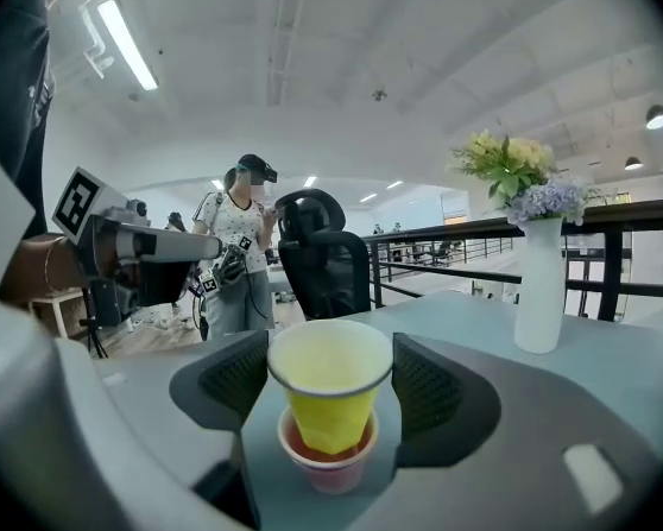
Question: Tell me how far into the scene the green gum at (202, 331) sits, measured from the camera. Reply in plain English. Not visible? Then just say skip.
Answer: skip

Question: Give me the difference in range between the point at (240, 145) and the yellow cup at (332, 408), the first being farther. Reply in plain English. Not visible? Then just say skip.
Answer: I'd say 2.24 metres.

